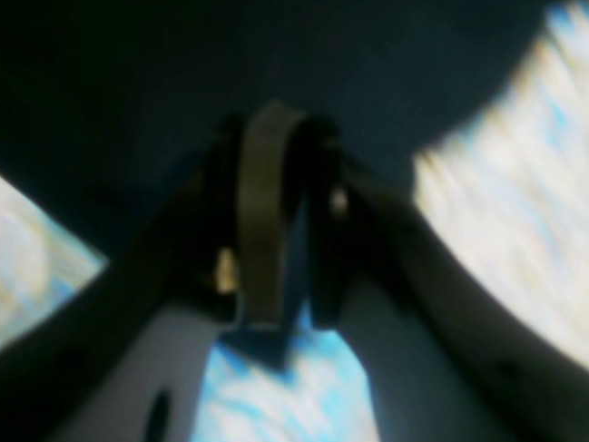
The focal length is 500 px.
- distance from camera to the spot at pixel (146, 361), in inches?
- Around 2.6in.
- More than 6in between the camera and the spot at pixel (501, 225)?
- yes
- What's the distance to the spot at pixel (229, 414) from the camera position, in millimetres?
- Close to 235mm.
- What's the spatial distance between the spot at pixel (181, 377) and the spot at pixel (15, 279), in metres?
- Around 0.157m.
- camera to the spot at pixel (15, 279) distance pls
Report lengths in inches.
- 8.1in.
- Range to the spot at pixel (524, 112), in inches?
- Maybe 9.8in.
